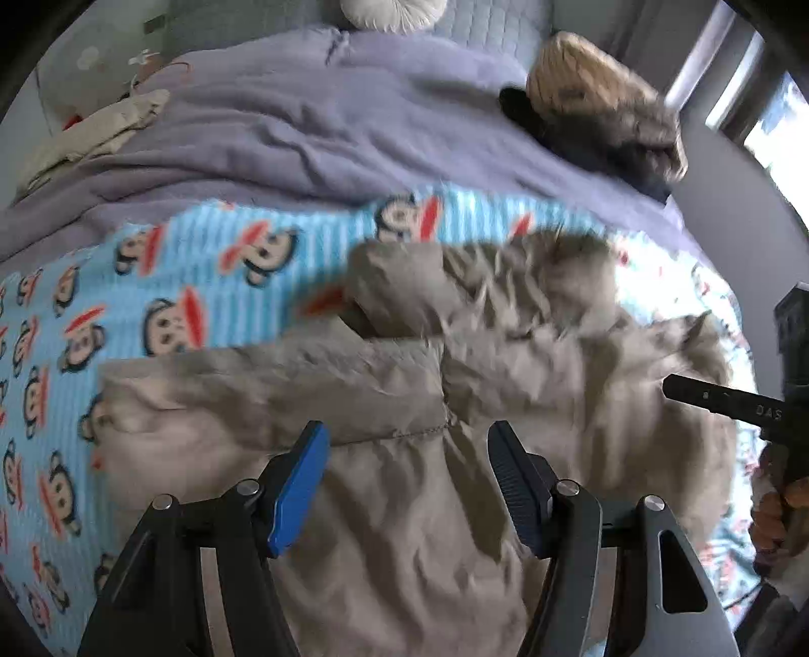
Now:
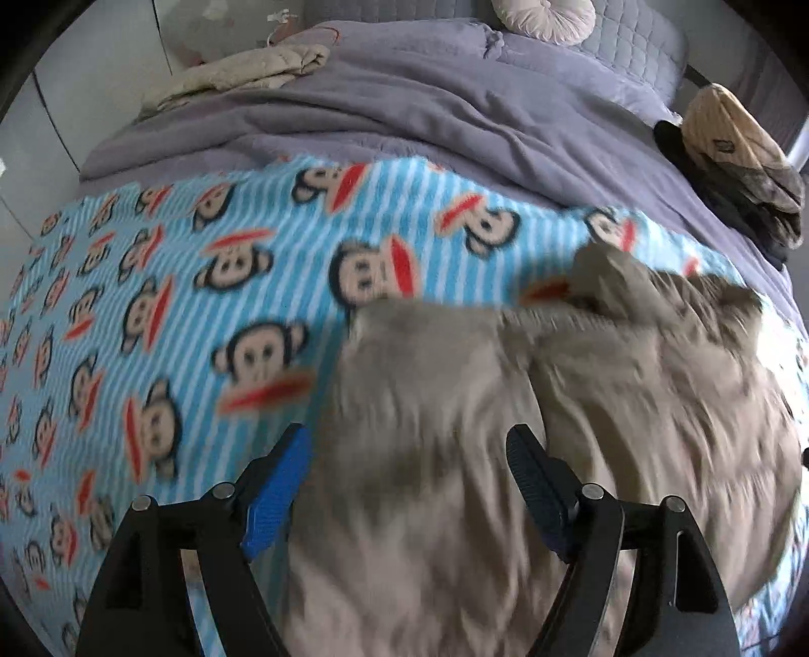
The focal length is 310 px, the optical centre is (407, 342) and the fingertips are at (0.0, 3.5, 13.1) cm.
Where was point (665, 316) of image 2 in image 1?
[437, 302]
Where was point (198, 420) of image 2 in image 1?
[82, 483]
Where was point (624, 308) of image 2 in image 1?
[385, 305]
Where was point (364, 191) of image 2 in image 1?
[165, 250]
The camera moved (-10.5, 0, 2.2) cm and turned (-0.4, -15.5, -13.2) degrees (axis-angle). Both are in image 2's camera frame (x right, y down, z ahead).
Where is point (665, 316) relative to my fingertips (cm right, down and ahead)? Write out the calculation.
Match in image 1: (437, 302)
Lens distortion: too large to triangulate
Depth ≈ 16.0 cm
Right of the camera ≈ 18.0 cm
Down from the camera ≈ -1.8 cm
From the fingertips = (right, down, depth) − fingertips = (18.0, -1.8, 16.0) − (0.0, 3.5, 13.1) = (18.0, -5.3, 2.9) cm
Between the fingers? no
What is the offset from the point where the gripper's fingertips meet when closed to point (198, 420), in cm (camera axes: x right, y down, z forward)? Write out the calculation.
Match in image 1: (82, 483)
Lens distortion: too large to triangulate
Depth ≈ 18.1 cm
Right of the camera ≈ -15.0 cm
Down from the camera ≈ 5.6 cm
From the fingertips = (right, down, depth) − fingertips = (-15.0, 5.6, 18.1) − (0.0, 3.5, 13.1) = (-15.0, 2.1, 5.0) cm
Between the fingers? no
